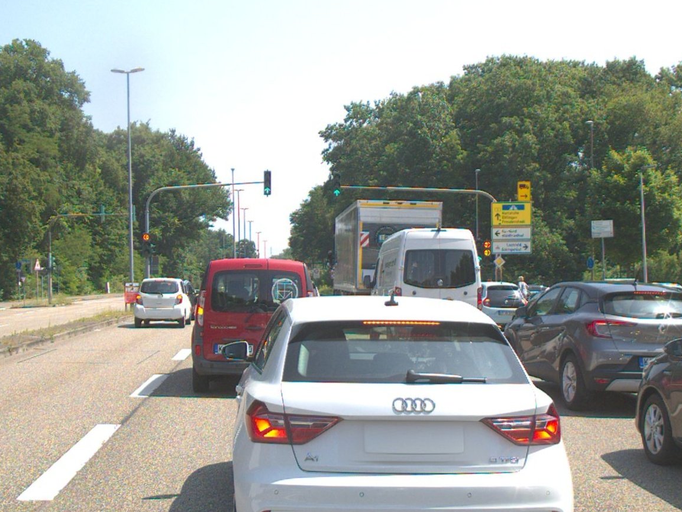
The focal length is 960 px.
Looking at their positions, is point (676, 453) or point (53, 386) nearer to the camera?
point (676, 453)

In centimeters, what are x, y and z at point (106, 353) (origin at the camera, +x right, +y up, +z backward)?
(-491, -193, -1973)

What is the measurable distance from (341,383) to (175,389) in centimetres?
906

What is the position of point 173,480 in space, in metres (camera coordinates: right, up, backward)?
(-1.32, -1.68, -7.41)

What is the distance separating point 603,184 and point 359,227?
24443 mm

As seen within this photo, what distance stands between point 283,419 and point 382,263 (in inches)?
760

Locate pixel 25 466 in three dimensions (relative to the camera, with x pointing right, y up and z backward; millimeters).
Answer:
(-2593, -1643, -7689)

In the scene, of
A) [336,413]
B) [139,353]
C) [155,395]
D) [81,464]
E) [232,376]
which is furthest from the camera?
[139,353]

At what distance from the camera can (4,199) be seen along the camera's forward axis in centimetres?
7799

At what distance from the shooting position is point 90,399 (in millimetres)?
12050

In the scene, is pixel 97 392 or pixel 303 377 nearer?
pixel 303 377

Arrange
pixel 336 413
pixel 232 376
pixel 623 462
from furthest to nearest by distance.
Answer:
pixel 232 376 → pixel 623 462 → pixel 336 413

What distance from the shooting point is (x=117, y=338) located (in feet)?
80.2

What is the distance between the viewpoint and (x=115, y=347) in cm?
2131

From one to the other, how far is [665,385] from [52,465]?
532cm

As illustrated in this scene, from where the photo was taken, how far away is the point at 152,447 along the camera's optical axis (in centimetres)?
863

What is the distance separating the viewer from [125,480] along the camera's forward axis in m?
7.30

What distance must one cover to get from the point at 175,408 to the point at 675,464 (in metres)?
5.67

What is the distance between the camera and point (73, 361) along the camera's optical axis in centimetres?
1740

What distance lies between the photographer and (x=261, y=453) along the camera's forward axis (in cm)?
451

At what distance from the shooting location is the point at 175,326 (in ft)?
101

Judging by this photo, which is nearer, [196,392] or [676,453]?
[676,453]

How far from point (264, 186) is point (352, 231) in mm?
17758
